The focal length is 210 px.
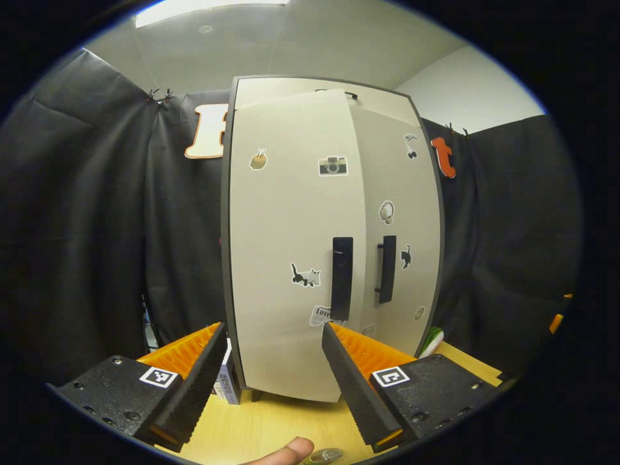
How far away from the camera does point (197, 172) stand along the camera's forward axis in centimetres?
67.5

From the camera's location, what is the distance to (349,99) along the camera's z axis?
1.396 ft

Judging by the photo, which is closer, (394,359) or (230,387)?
(394,359)

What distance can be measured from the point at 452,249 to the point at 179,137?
1371 mm

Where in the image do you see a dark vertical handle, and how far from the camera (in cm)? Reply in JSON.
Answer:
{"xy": [342, 278], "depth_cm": 26.8}

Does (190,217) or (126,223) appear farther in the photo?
(190,217)

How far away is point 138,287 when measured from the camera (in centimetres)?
52.9

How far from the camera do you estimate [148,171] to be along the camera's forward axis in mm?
596

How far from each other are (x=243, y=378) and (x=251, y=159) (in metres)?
0.571

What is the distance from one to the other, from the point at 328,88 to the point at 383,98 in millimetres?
164

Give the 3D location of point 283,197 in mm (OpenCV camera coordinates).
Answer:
(-42, -64, 323)

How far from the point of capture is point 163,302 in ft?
2.013

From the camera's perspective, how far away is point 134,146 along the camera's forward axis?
0.500m

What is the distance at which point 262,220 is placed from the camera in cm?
33.9

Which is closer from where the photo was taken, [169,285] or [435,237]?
[435,237]

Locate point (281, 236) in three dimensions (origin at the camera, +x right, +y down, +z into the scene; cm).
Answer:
(-4.6, 0.8, 32.7)

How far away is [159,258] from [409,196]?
81.5 cm

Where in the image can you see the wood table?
(264, 426)

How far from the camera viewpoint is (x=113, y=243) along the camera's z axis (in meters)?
0.428
